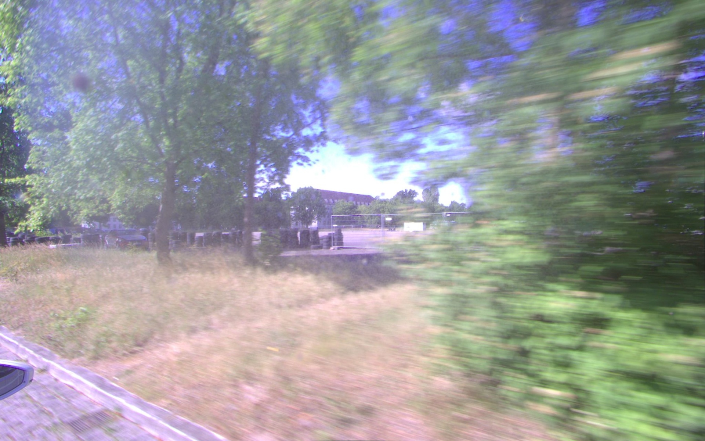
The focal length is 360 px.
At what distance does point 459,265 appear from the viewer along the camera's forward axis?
2731 millimetres

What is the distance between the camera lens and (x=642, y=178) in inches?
78.8

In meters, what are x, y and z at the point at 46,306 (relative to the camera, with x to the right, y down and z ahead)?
(-5.14, 1.28, 6.04)

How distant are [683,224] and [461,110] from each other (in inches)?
63.6

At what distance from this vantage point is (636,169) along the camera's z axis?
197cm

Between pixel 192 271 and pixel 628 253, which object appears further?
pixel 192 271

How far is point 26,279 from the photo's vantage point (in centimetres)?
822

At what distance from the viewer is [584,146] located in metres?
1.96

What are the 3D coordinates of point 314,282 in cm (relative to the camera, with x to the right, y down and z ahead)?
(-68, 94, 639)

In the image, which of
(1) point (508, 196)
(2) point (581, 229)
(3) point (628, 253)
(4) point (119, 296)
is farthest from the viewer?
(4) point (119, 296)

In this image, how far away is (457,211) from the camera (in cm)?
346

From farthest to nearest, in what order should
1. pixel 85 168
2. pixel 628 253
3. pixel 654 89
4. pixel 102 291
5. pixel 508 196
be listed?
pixel 85 168 → pixel 102 291 → pixel 628 253 → pixel 508 196 → pixel 654 89

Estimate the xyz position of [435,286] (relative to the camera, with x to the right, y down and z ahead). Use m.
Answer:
(1.32, 0.91, 5.77)

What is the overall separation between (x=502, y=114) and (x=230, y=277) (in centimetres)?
674

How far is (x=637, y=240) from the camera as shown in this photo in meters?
1.98

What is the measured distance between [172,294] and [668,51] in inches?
263

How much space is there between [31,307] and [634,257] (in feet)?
27.7

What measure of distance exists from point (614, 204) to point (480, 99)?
33.6 inches

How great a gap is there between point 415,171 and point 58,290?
7644 millimetres

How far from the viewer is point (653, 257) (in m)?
2.47

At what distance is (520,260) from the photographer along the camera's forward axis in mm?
2119

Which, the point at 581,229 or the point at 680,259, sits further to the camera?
the point at 680,259

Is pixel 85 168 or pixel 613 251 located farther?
pixel 85 168
